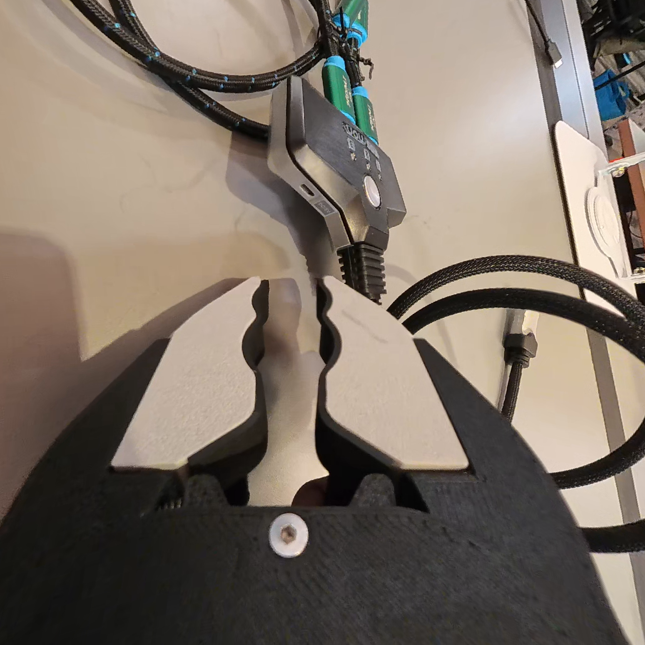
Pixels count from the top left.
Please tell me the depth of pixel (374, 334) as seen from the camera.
~98mm
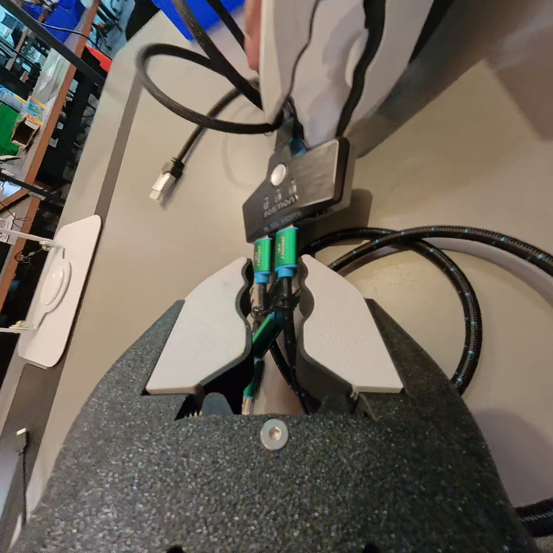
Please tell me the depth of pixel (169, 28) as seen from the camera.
~424mm
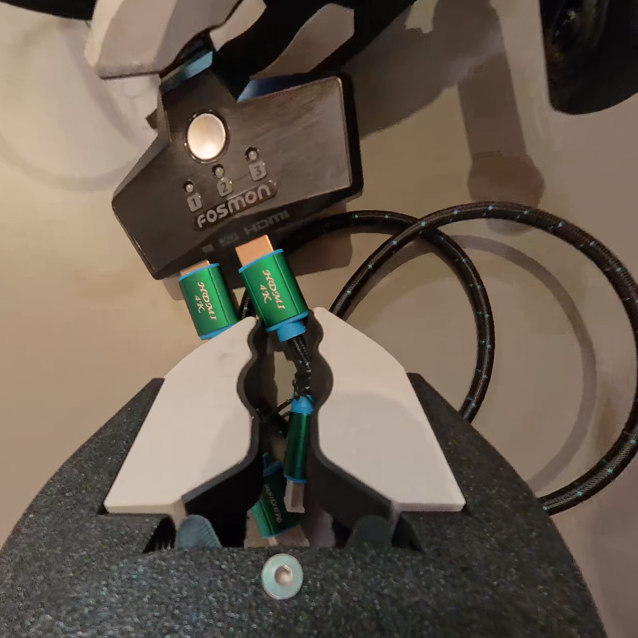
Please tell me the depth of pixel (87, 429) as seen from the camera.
~142mm
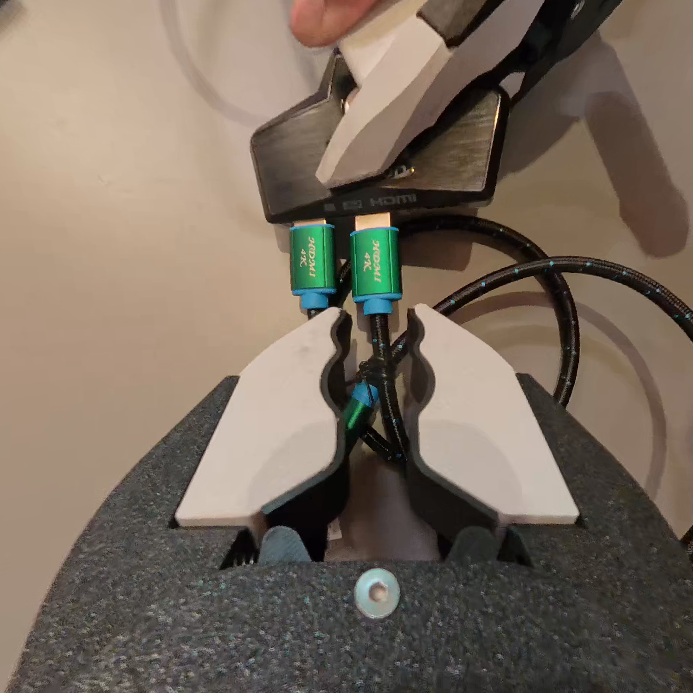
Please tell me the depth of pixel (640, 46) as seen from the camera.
~185mm
